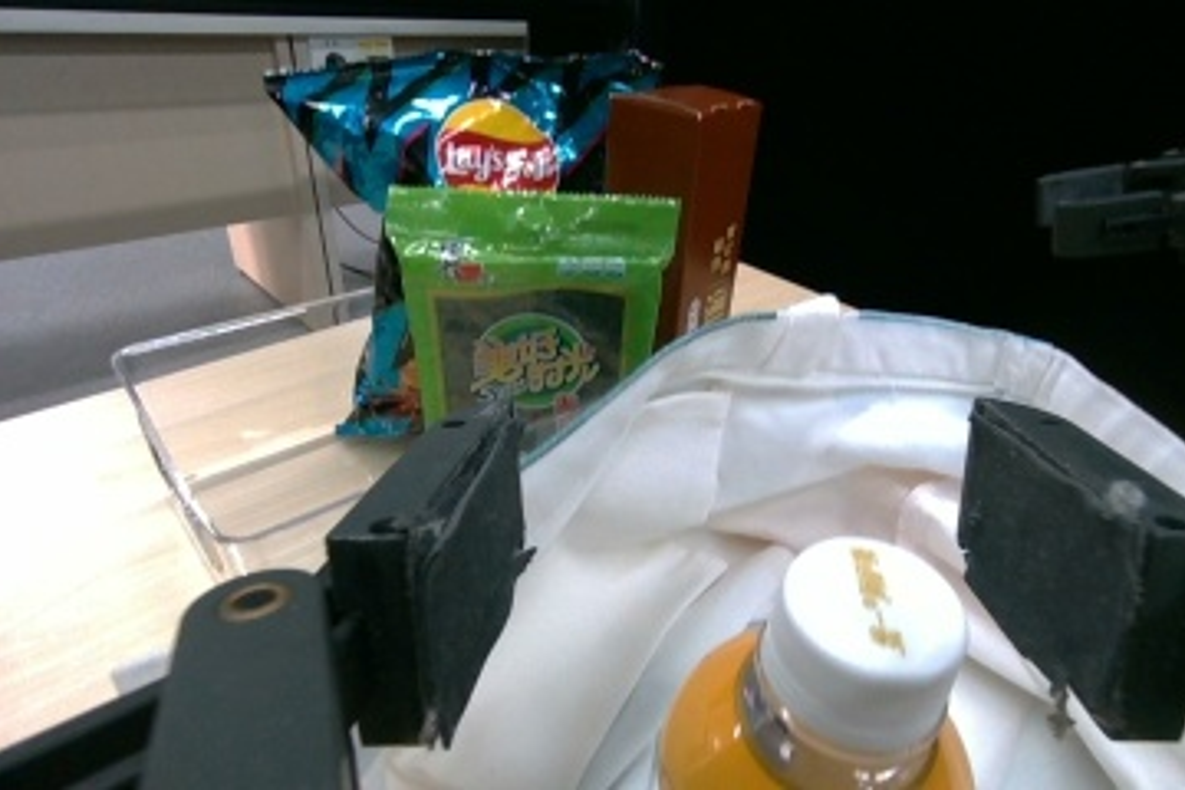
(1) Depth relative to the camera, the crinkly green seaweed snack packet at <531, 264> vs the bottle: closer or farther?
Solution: farther
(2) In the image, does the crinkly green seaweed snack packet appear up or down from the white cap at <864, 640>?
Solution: up
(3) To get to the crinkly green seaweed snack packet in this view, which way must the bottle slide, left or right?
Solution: left
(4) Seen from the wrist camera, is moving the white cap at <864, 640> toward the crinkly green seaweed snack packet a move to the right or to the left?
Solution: left
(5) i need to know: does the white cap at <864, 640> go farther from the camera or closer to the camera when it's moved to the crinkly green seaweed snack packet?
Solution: farther
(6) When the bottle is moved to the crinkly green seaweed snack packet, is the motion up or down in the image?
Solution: up
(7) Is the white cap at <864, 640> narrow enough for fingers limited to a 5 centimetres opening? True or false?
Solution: true
